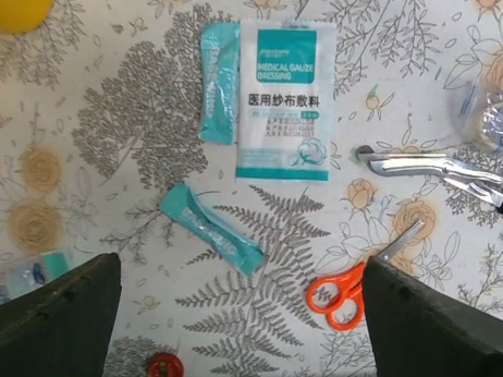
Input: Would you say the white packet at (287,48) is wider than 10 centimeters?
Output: No.
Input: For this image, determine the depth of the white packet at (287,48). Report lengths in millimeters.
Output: 285 millimeters.
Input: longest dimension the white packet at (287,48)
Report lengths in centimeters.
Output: 9.7 centimeters.
